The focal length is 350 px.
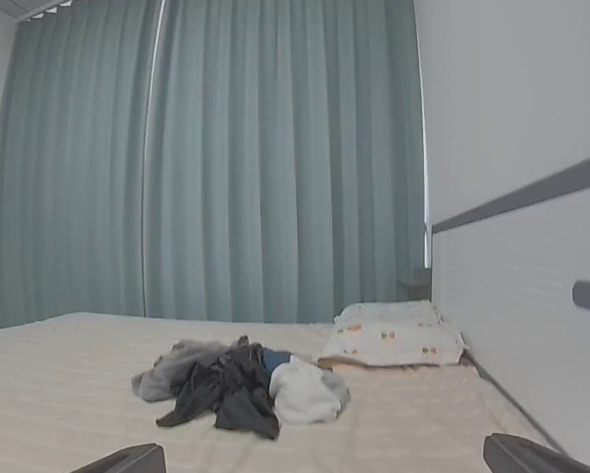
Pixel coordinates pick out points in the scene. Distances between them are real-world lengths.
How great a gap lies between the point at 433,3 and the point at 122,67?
6.706 ft

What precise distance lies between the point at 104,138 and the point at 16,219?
1046 mm

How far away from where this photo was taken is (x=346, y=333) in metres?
1.034

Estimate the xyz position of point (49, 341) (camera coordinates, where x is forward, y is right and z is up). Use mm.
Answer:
(1202, -983, -392)

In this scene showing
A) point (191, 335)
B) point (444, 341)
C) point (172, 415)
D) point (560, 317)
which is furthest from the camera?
point (191, 335)

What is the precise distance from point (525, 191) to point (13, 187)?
129.77 inches

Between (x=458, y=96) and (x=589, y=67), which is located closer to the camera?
(x=589, y=67)

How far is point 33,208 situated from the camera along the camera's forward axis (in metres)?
2.366

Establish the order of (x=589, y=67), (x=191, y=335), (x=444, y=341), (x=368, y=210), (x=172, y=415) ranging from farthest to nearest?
(x=368, y=210), (x=191, y=335), (x=444, y=341), (x=172, y=415), (x=589, y=67)

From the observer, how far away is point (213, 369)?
82.7 cm

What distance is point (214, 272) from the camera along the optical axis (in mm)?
2073

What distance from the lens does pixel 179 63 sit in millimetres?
2187

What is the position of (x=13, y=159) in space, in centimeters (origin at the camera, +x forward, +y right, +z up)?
(244.2, -230.0, 67.3)

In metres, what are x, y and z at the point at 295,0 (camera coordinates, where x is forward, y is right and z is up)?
(2.072, -0.015, 1.529)

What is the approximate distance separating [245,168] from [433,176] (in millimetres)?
1058

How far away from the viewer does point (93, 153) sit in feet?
7.456

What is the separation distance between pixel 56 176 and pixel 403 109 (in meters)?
2.420

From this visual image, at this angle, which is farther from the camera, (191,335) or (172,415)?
(191,335)

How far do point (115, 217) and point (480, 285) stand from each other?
2179 mm

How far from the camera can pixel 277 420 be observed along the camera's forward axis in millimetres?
619

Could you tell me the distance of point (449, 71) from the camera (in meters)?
1.193

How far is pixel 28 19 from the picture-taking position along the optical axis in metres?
2.540

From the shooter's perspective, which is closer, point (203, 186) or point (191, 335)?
point (191, 335)
